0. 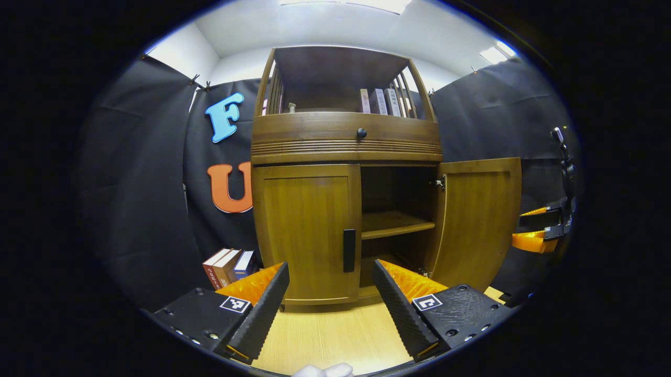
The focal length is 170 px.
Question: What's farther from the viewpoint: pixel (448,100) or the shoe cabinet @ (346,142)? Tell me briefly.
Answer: Pixel (448,100) sits farther back.

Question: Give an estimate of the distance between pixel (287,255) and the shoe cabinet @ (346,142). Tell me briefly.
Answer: About 362 millimetres, straight-line.

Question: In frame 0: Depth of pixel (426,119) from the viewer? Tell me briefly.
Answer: I'd estimate 456 millimetres.

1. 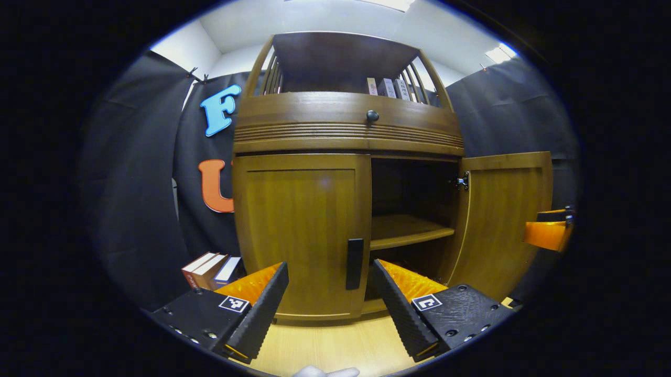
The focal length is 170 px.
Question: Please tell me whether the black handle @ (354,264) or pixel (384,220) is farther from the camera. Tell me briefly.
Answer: The more distant is pixel (384,220).

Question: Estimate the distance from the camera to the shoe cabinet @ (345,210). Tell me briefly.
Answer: Estimated at 308 millimetres.

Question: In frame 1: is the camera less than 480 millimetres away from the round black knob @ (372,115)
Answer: Yes.

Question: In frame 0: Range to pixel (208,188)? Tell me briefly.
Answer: I'd estimate 722 millimetres.

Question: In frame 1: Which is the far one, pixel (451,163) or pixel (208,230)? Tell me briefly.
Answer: Pixel (208,230) lies farther out.

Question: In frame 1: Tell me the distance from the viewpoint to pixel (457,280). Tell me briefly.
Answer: 303 millimetres, roughly.

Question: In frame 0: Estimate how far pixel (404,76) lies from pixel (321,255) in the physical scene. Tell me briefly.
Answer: roughly 857 millimetres

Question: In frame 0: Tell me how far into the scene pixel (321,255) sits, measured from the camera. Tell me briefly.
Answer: Pixel (321,255) sits about 411 millimetres away.

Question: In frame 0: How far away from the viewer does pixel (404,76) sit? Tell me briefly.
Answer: 531 millimetres or so.

